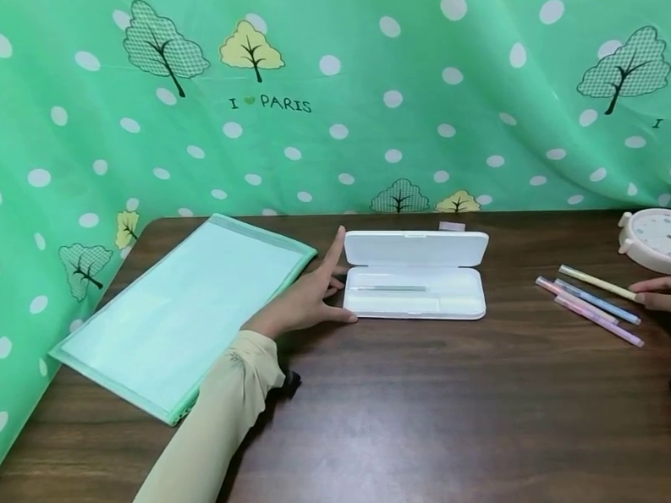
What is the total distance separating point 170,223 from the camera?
768 mm

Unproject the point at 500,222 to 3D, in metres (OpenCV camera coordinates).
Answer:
(0.287, -0.056, 0.660)

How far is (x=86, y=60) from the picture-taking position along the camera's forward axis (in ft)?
1.697

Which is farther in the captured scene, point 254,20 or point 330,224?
point 330,224

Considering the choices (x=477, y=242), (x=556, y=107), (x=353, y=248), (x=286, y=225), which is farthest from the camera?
(x=286, y=225)

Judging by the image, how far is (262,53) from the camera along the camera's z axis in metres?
0.486

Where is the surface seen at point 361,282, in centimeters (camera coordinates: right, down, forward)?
(4.1, 5.3, 60.4)

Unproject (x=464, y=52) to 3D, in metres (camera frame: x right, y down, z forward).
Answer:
(0.144, -0.247, 0.419)

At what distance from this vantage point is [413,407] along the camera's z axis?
0.481m

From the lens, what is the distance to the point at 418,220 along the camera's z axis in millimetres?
731

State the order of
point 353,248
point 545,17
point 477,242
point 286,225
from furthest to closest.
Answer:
1. point 286,225
2. point 353,248
3. point 477,242
4. point 545,17

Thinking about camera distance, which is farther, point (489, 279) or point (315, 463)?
point (489, 279)

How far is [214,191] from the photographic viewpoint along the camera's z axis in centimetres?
70.7

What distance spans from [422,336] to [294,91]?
0.407m

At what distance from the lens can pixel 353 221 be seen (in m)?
0.751

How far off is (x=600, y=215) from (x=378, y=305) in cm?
45.0

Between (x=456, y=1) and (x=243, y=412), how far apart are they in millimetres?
515

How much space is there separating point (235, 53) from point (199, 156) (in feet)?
0.672

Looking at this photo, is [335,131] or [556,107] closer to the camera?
[556,107]

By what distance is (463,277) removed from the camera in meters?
0.581

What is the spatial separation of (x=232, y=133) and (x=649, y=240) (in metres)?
0.663

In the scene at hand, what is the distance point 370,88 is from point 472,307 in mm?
362

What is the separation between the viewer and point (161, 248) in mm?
711
